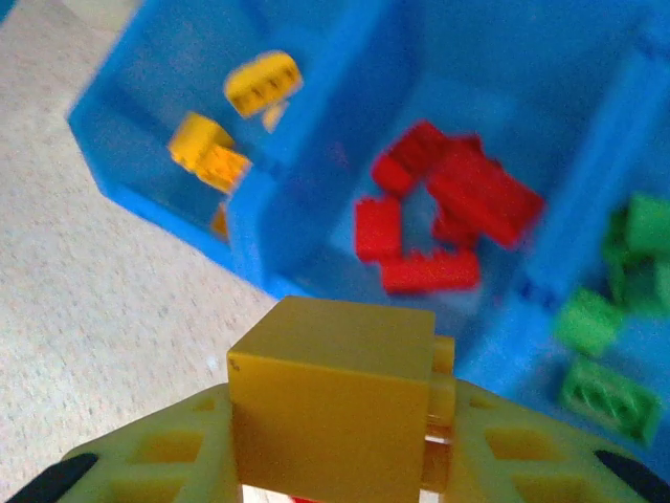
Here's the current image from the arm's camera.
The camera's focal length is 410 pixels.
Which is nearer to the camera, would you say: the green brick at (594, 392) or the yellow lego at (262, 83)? The nearer one is the green brick.
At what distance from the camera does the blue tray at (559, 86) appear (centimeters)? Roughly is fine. 28 centimeters, roughly.
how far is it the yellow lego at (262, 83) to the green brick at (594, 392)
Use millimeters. The distance is about 332 millimeters.
